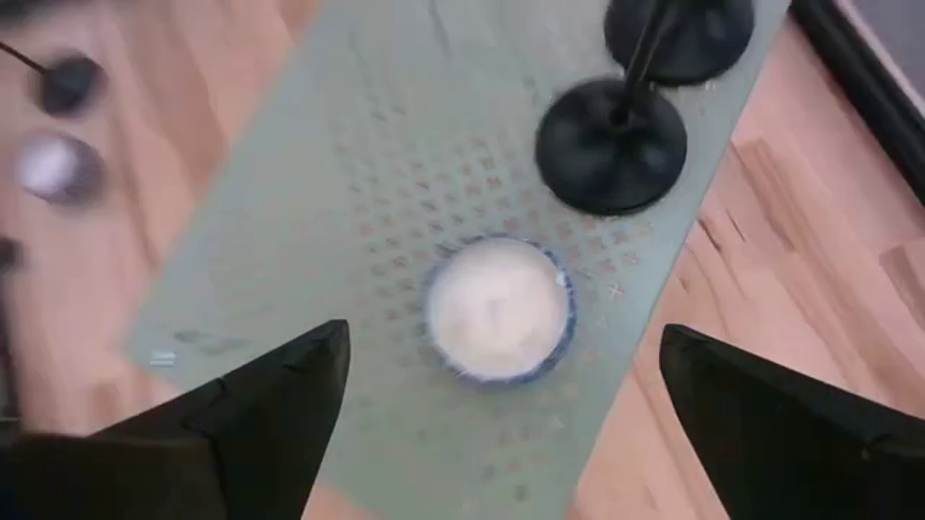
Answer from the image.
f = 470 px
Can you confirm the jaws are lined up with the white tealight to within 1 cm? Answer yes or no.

No

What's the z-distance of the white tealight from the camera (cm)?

The z-distance from the camera to the white tealight is 18.4 cm.

